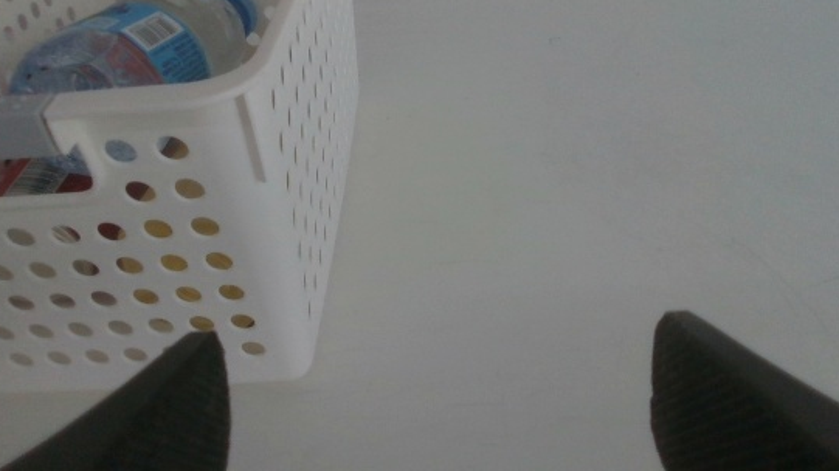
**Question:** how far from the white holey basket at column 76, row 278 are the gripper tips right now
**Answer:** 17.2 cm

